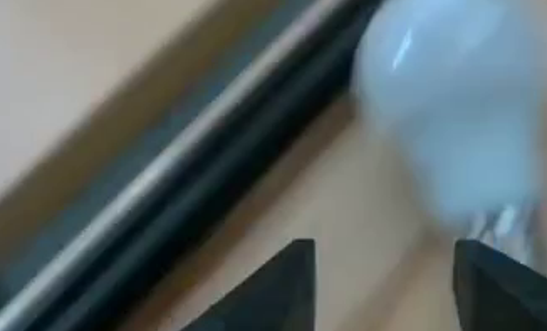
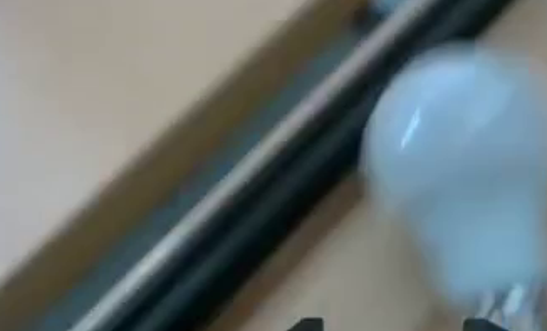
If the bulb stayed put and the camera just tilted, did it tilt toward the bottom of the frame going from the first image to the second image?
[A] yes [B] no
[B]
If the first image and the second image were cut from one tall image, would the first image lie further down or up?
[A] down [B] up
[A]
